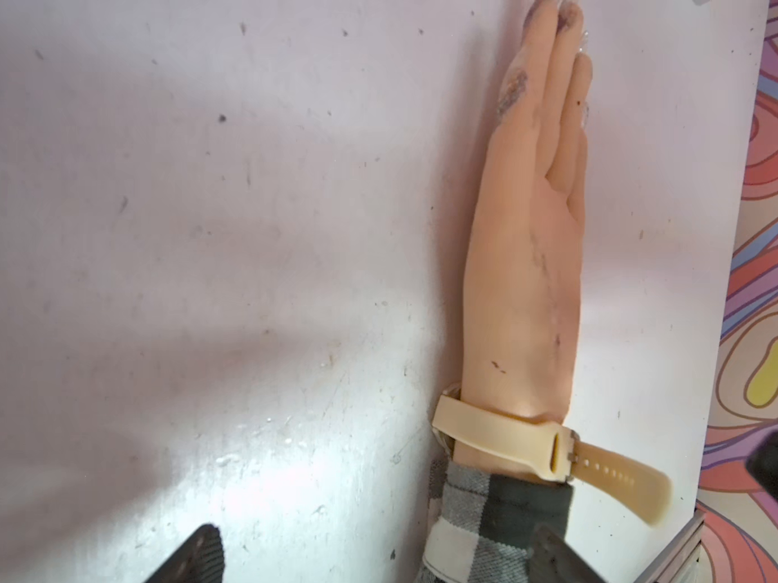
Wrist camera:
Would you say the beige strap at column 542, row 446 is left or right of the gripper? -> It's right for the beige strap at column 542, row 446.
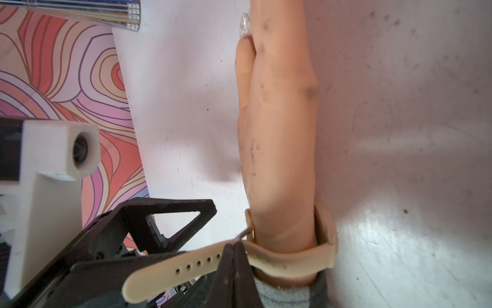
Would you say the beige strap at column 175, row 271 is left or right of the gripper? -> It's left for the beige strap at column 175, row 271.
